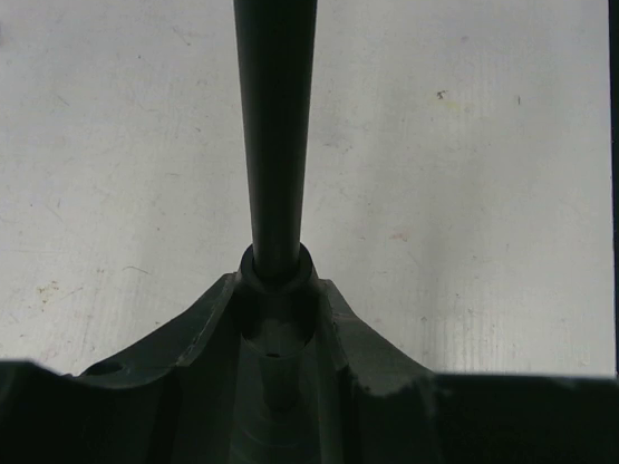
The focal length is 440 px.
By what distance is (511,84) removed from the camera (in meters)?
0.297

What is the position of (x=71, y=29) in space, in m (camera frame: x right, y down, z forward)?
(-0.184, -0.157, 0.332)

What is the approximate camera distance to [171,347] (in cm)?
8.5

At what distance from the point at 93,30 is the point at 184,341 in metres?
0.332

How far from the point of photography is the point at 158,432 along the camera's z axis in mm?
56

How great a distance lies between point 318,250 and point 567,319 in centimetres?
15.1

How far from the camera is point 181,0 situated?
0.332 metres

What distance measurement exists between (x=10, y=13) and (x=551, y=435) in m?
0.444

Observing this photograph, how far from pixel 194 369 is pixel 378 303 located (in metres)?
0.202

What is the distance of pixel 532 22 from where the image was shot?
0.307 meters

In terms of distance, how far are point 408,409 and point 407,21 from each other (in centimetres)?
32.8

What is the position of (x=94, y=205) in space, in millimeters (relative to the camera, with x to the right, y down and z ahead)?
(-148, -18, 294)

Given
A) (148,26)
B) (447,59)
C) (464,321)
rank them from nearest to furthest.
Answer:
(464,321) → (447,59) → (148,26)

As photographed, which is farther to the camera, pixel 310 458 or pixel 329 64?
pixel 329 64

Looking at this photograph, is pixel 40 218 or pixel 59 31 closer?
pixel 40 218

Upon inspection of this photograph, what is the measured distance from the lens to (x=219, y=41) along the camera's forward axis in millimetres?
320

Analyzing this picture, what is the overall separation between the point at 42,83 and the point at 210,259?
0.636 feet

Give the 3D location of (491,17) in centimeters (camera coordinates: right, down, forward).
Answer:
(12.7, -15.0, 31.1)

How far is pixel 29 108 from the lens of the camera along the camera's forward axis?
317 mm

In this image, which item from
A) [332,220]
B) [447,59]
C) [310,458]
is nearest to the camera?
[310,458]

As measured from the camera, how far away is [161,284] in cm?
27.7

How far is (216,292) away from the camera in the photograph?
0.124 metres
